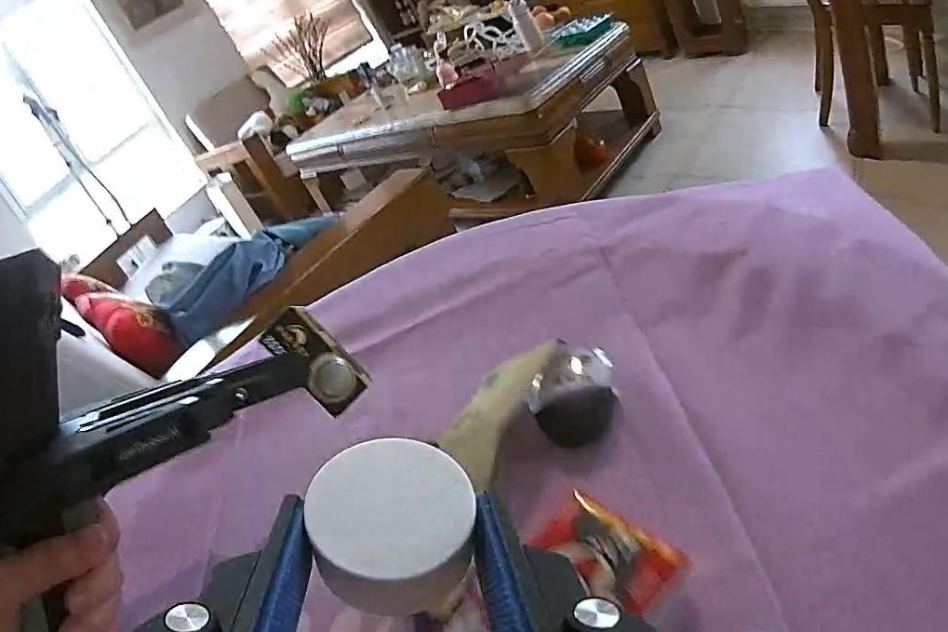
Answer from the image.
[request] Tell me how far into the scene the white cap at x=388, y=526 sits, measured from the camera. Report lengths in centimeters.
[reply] Roughly 10.7 cm
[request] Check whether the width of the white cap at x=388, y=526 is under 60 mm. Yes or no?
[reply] Yes
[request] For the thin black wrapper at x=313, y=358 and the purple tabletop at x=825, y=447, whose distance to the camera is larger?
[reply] The thin black wrapper
